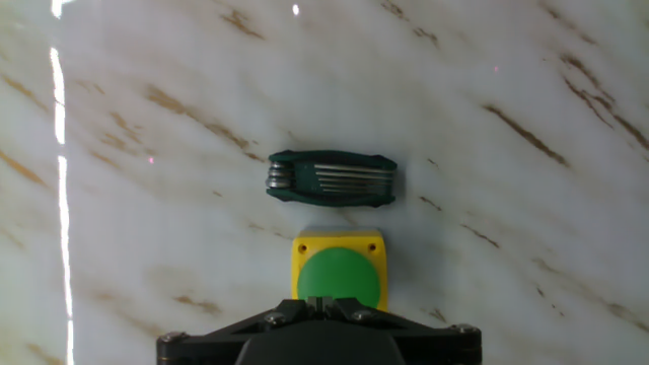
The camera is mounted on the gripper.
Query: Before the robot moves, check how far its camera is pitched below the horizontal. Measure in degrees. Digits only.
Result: 86
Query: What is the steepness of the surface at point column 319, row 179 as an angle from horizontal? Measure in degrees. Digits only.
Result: 5
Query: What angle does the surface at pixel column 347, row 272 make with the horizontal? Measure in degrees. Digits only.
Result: 17
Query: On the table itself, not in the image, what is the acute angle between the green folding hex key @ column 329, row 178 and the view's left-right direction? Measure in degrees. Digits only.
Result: 0
